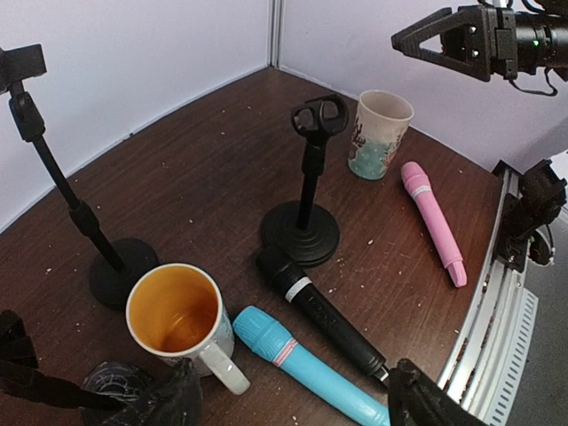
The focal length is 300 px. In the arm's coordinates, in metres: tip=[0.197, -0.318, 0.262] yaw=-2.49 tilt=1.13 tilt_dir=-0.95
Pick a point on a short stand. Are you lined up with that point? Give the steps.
Short stand: pixel (300, 226)
Where the gripper would land if lowered vertically: (276, 414)
Gap right in the image: about 0.024 m
Gap up in the image: about 0.242 m
Image right, in the arm's axes = (cos(yaw), sin(yaw)) = (cos(-2.49), sin(-2.49)) = (-0.795, -0.606)
Image up, in the arm's axes = (-sin(yaw), cos(yaw)) = (0.606, -0.795)
Move = gap right * image right + gap up * image up = 0.024 * (-0.795, -0.606) + 0.242 * (0.606, -0.795) = (0.128, -0.207) m
Target = tip + move = (0.197, -0.318) + (0.128, -0.207) = (0.325, -0.525) m
Length of the move = sqrt(0.128^2 + (-0.207)^2) = 0.243 m
Lined up (within 0.02 m)? 0.243 >= 0.02, so no
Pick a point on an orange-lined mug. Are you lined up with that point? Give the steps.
Orange-lined mug: pixel (178, 319)
Where the gripper would land if lowered vertically: (276, 414)
Gap right in the image: about -0.122 m
Gap up in the image: about 0.102 m
Image right, in the arm's axes = (cos(yaw), sin(yaw)) = (cos(-2.49), sin(-2.49)) = (-0.795, -0.606)
Image up, in the arm's axes = (-sin(yaw), cos(yaw)) = (0.606, -0.795)
Move = gap right * image right + gap up * image up = -0.122 * (-0.795, -0.606) + 0.102 * (0.606, -0.795) = (0.159, -0.007) m
Target = tip + move = (0.197, -0.318) + (0.159, -0.007) = (0.356, -0.325) m
Length of the move = sqrt(0.159^2 + (-0.007)^2) = 0.159 m
Lined up (within 0.02 m)? 0.159 >= 0.02, so no
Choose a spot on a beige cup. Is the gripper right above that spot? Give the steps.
Beige cup: pixel (383, 119)
Where the gripper would land if lowered vertically: (276, 414)
Gap right in the image: about 0.140 m
Gap up in the image: about 0.361 m
Image right, in the arm's axes = (cos(yaw), sin(yaw)) = (cos(-2.49), sin(-2.49)) = (-0.795, -0.606)
Image up, in the arm's axes = (-sin(yaw), cos(yaw)) = (0.606, -0.795)
Move = gap right * image right + gap up * image up = 0.140 * (-0.795, -0.606) + 0.361 * (0.606, -0.795) = (0.107, -0.372) m
Target = tip + move = (0.197, -0.318) + (0.107, -0.372) = (0.304, -0.690) m
Length of the move = sqrt(0.107^2 + (-0.372)^2) = 0.387 m
Lined up (within 0.02 m)? 0.387 >= 0.02, so no
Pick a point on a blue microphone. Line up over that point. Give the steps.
Blue microphone: pixel (267, 337)
Where the gripper would land if lowered vertically: (276, 414)
Gap right in the image: about -0.013 m
Gap up in the image: about 0.080 m
Image right, in the arm's axes = (cos(yaw), sin(yaw)) = (cos(-2.49), sin(-2.49)) = (-0.795, -0.606)
Image up, in the arm's axes = (-sin(yaw), cos(yaw)) = (0.606, -0.795)
Move = gap right * image right + gap up * image up = -0.013 * (-0.795, -0.606) + 0.080 * (0.606, -0.795) = (0.059, -0.056) m
Target = tip + move = (0.197, -0.318) + (0.059, -0.056) = (0.256, -0.374) m
Length of the move = sqrt(0.059^2 + (-0.056)^2) = 0.081 m
Lined up before the move (within 0.02 m)? 0.081 >= 0.02, so no
